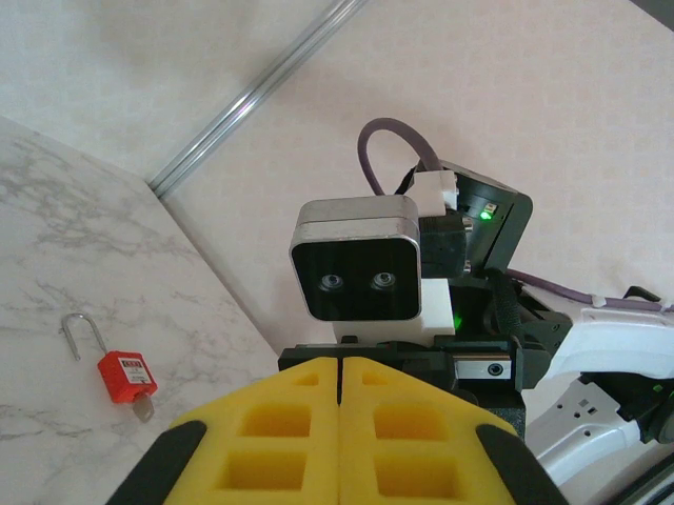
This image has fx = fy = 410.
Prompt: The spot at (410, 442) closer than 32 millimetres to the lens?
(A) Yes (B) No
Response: (B)

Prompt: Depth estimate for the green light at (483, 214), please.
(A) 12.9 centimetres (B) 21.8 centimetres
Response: (B)

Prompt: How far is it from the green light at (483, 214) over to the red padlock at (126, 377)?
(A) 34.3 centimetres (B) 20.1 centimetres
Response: (A)

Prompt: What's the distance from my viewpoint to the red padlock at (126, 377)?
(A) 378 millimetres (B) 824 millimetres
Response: (A)

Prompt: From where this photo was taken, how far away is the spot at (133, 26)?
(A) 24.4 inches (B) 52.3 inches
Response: (A)

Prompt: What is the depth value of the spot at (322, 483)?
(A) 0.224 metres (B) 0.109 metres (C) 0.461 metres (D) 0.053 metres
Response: (D)

